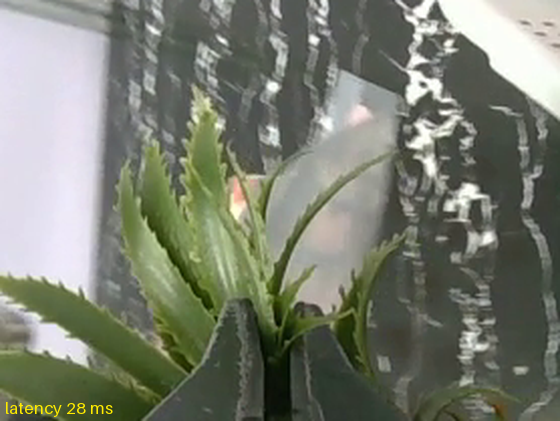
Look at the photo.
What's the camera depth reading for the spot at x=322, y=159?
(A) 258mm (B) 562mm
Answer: (B)
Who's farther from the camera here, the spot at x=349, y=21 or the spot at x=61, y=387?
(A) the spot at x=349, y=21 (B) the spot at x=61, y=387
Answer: (A)
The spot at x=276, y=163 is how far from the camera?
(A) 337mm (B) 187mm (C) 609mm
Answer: (C)
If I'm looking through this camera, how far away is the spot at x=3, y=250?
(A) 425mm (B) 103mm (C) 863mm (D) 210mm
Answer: (C)
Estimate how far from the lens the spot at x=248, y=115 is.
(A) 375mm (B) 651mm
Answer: (B)
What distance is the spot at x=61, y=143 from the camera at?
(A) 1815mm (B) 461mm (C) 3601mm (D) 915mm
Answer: (D)
